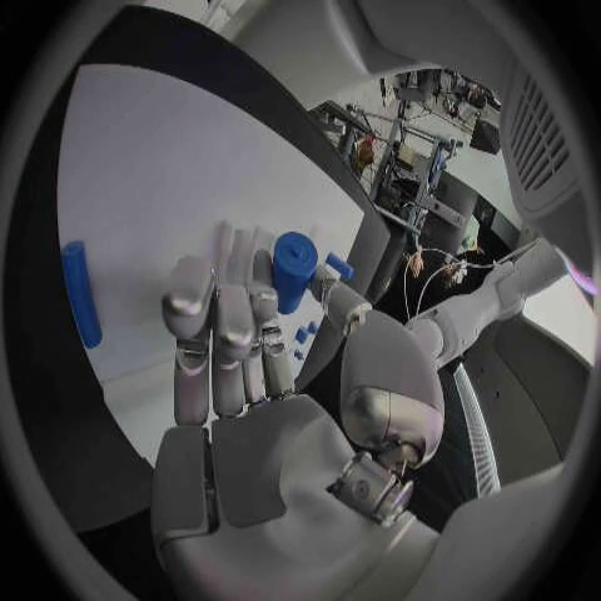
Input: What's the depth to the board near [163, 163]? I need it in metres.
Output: Its depth is about 0.065m.
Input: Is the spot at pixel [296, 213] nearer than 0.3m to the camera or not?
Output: yes
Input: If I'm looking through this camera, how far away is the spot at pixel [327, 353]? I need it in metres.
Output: Its depth is about 0.672m.
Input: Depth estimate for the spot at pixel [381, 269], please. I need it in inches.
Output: I'd estimate 50.8in.
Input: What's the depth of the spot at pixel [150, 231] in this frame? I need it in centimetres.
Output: Close to 7.7cm.
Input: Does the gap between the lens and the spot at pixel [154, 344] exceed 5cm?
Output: yes
